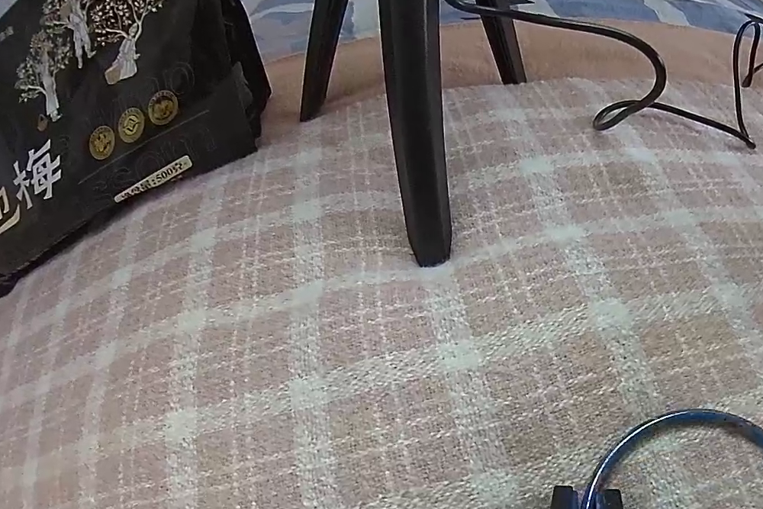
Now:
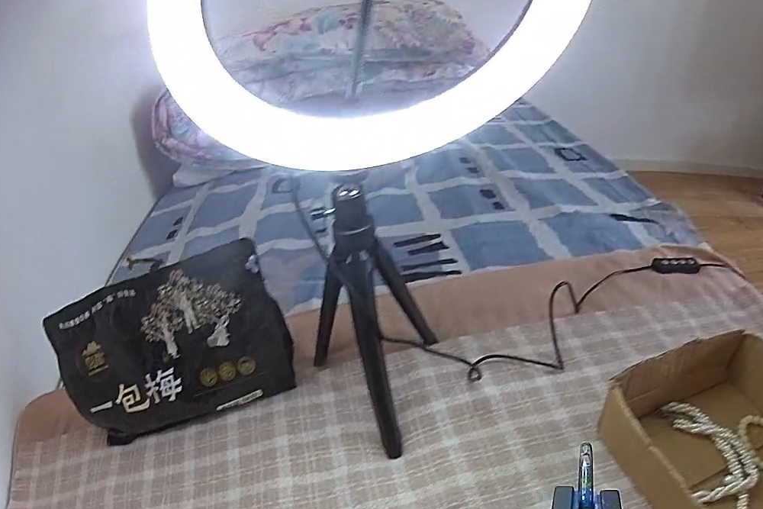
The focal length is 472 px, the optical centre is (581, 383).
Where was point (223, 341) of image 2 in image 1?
[129, 69]
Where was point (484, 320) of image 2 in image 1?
[605, 65]
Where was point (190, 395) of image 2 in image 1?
[73, 183]
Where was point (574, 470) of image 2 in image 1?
out of view
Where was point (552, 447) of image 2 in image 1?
out of view
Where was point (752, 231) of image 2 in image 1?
out of view
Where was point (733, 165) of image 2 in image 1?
out of view
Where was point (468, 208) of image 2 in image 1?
out of view
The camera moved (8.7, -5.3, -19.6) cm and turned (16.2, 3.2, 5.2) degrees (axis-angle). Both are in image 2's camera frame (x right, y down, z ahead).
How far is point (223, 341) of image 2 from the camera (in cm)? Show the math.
Match in image 1: (129, 69)
Lens distortion: too large to triangulate
Estimated depth ~ 30.8 cm
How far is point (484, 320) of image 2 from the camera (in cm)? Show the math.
Match in image 1: (605, 65)
Lens distortion: too large to triangulate
Estimated depth ~ 47.4 cm
